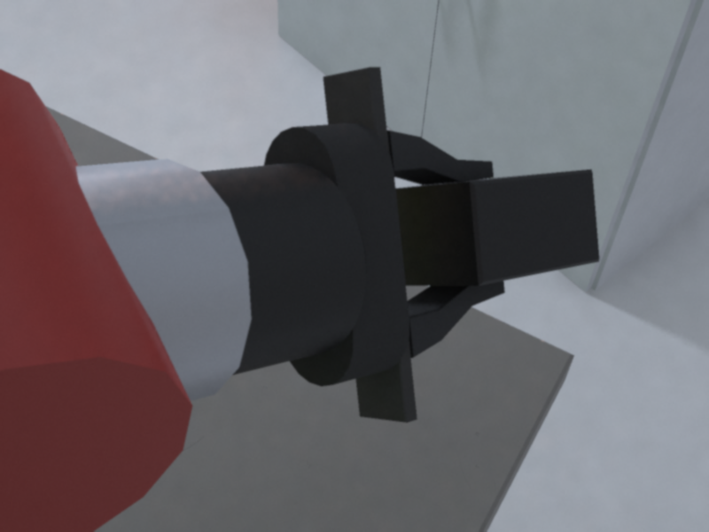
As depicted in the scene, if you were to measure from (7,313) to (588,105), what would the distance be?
4.256 ft

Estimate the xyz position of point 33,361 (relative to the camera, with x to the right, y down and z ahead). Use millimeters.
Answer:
(-66, 20, 231)

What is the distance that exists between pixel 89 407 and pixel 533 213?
0.206m

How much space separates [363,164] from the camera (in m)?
0.360

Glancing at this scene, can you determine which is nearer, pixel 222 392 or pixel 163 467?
pixel 163 467

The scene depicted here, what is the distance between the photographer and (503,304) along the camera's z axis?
168.2 cm

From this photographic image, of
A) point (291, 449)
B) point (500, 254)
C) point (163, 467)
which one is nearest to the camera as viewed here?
point (163, 467)

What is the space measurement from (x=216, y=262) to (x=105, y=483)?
64mm

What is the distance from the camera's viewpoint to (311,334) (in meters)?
0.338

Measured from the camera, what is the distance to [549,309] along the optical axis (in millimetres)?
1679

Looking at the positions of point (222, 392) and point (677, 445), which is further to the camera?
point (677, 445)

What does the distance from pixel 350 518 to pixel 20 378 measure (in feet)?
1.069

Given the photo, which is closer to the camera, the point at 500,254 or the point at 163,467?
the point at 163,467

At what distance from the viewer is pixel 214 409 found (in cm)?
56.6

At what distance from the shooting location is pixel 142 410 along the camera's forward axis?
26.4 cm

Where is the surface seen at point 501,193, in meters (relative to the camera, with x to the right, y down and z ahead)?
(0.052, -0.025, 0.396)

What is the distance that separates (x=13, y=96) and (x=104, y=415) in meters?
0.091

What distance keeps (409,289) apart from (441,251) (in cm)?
21.4

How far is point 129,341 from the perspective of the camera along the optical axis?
25.2 cm

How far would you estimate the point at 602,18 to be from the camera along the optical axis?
4.438 feet

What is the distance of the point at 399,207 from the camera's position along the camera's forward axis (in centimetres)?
41.3

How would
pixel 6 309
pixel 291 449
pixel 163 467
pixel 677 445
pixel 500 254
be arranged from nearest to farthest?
pixel 6 309 < pixel 163 467 < pixel 500 254 < pixel 291 449 < pixel 677 445

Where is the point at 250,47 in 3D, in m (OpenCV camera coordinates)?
(-0.183, -0.384, 1.978)
